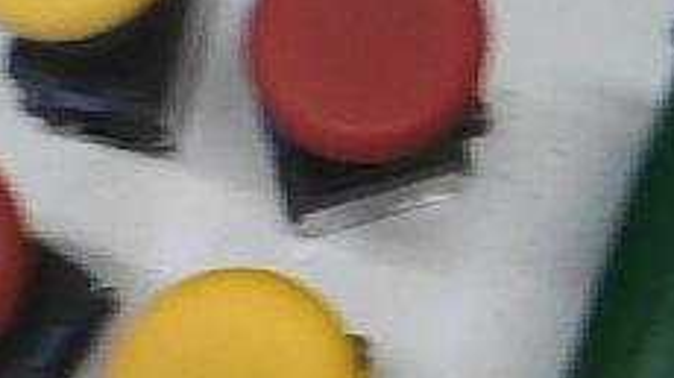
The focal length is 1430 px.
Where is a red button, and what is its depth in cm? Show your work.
Position in the image: (367, 36)
Endpoints: (250, 42), (484, 42)
Apparent size = 484 - 250 = 234 px
Physical size ~ 3.6 cm
Distance from the camera = focal length * physical size / apparent size = 1430 * 3.6 / 234 = 22.0 cm
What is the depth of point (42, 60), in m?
0.26
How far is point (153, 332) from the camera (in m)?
0.22
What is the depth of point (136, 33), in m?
0.25
